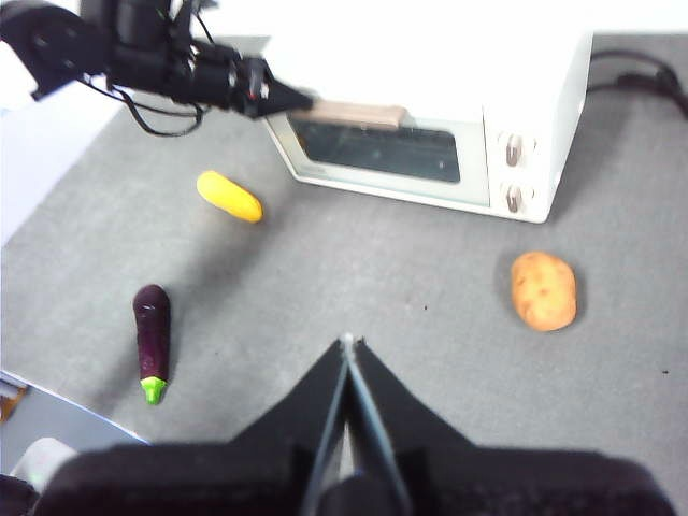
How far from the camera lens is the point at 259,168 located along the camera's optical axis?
796mm

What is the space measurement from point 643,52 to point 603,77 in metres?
0.08

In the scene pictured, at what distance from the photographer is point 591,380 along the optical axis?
0.49 m

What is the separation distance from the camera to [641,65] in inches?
27.50

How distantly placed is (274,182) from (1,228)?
51.3 centimetres

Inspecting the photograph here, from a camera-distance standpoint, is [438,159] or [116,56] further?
[438,159]

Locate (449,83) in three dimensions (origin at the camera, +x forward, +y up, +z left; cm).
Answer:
(47.9, 17.1, -9.6)

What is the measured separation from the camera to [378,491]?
0.264 feet

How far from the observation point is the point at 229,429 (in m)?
0.56

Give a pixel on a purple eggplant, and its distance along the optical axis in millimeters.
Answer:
[152,342], 619 millimeters

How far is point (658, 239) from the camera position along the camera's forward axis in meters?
0.55

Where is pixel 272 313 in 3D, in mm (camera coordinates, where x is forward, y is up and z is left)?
(635, -75, 105)

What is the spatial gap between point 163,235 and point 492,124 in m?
0.53

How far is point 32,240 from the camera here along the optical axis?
0.85m

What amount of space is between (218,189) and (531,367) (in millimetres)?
499

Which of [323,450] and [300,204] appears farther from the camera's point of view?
[300,204]

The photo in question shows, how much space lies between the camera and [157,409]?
601mm

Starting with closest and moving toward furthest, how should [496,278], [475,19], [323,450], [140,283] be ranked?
[323,450] → [475,19] → [496,278] → [140,283]
